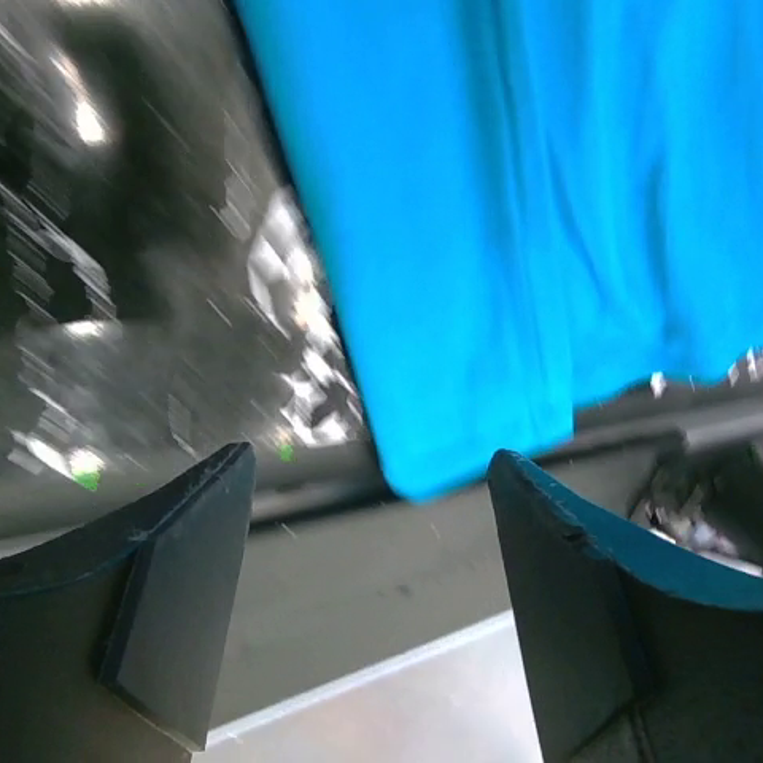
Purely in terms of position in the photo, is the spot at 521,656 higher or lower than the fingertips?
Lower.
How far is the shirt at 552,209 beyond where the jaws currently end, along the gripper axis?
Approximately 10.1 centimeters.
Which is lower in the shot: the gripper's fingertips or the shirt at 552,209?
The gripper's fingertips.
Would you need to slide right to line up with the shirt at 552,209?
yes
